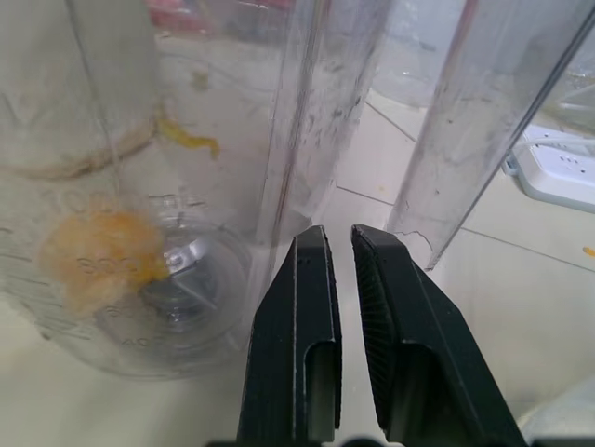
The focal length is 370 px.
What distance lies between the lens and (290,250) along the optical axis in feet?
0.258

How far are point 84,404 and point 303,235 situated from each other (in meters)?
0.112

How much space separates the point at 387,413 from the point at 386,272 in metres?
0.026

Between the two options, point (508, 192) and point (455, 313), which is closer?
point (455, 313)

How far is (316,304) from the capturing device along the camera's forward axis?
6.5cm

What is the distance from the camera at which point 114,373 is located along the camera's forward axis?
0.140 m

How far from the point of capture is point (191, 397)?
0.464 feet

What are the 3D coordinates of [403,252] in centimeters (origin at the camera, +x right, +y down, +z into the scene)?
(2.3, 0.6, 7.6)

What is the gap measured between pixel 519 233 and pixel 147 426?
0.849 ft

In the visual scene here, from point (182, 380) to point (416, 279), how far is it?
0.113m

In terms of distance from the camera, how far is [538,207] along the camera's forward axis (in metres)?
0.288

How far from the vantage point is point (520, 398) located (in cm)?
16.4

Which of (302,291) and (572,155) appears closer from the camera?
(302,291)

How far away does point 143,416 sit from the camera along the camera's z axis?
0.134 metres

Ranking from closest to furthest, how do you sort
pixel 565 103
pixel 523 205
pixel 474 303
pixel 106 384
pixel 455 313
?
pixel 455 313 → pixel 106 384 → pixel 474 303 → pixel 523 205 → pixel 565 103

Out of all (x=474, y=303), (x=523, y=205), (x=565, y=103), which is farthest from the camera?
(x=565, y=103)

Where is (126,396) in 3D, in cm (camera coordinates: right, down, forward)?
(-6.4, 6.5, 13.7)

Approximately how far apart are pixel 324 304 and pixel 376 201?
0.198 meters

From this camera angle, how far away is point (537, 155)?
0.302 m

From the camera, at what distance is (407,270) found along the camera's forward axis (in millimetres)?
72

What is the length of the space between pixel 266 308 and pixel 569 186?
0.319 meters

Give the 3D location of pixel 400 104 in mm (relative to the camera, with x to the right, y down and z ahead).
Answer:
(111, -126, 380)

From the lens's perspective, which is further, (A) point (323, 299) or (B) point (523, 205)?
(B) point (523, 205)
